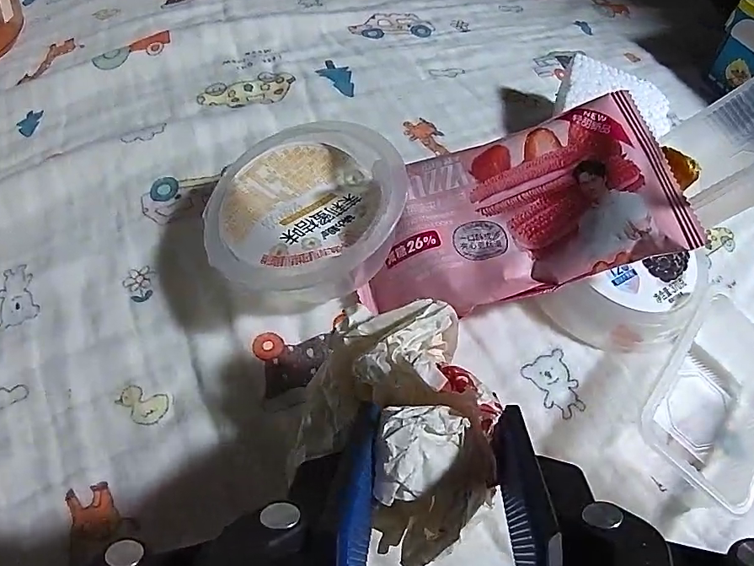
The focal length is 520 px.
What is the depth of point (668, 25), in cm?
40.7
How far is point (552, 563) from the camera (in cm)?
7.3
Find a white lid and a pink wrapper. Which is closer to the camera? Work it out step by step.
White lid: pixel (307, 208), depth ≈ 16.5 cm
Pink wrapper: pixel (550, 205), depth ≈ 18.9 cm
Compare the depths: 16.5 < 18.9
Closer to the camera: white lid
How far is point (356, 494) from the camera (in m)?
0.088
